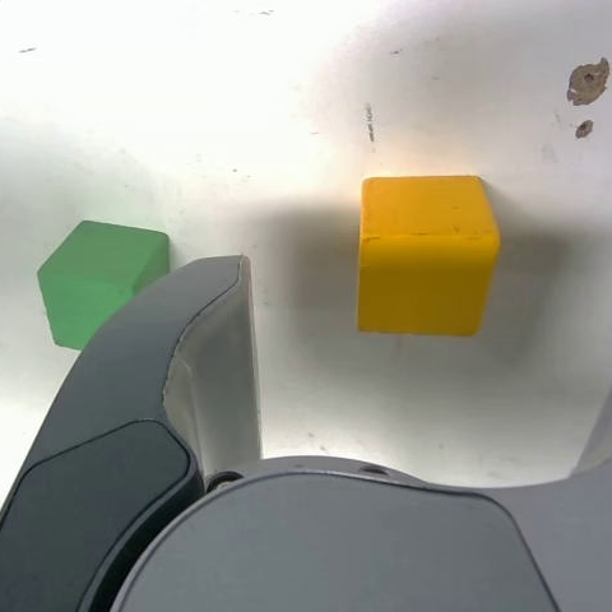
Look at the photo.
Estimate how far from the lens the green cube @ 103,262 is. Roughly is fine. 0.20m.
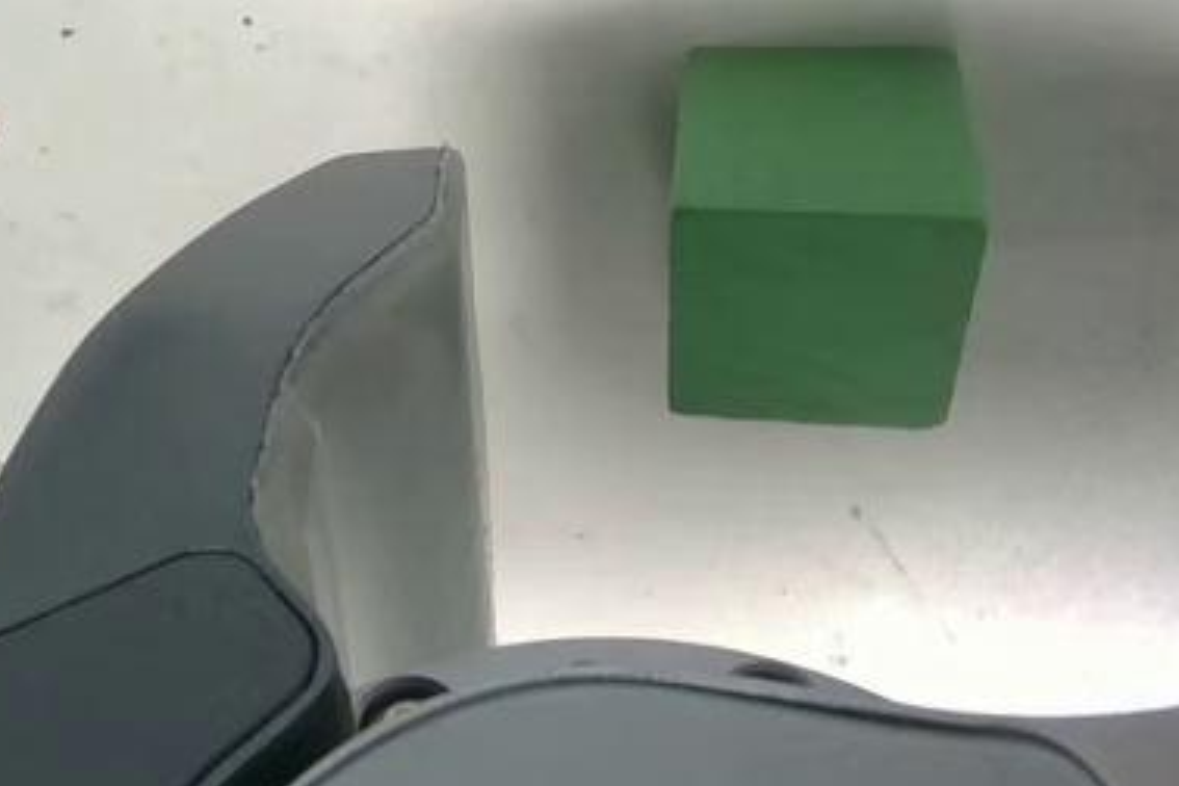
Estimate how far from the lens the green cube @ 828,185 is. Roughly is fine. 0.16m.
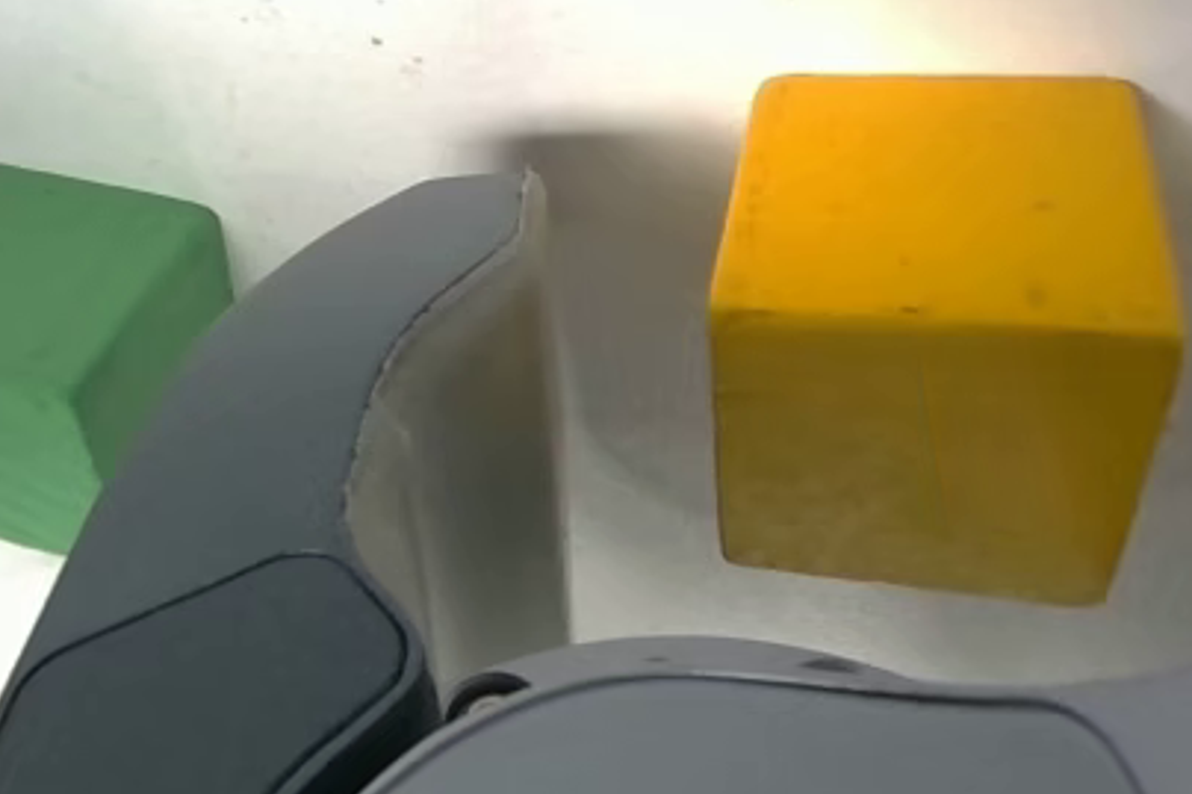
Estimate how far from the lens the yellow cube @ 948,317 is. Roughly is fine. 0.10m.
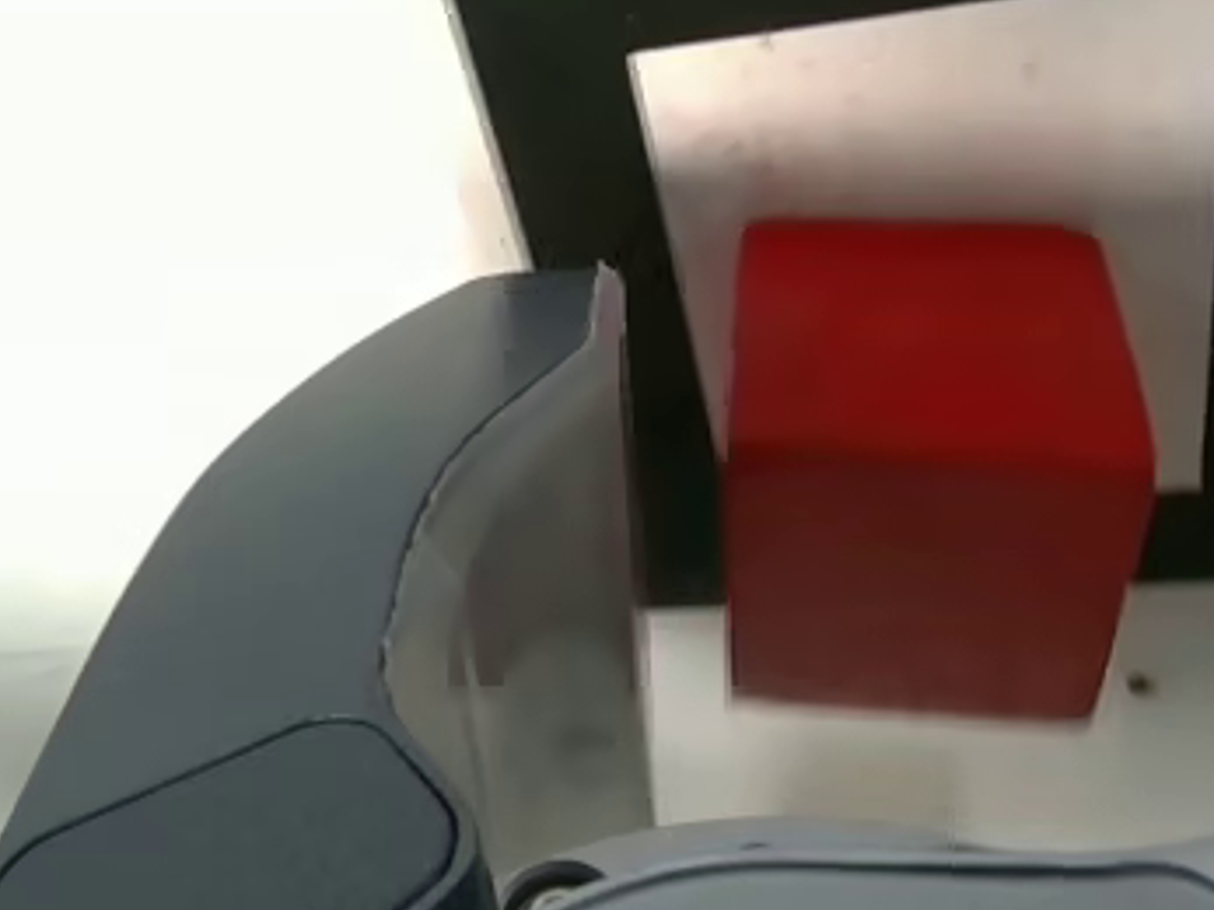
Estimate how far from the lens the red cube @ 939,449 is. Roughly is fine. 0.13m.
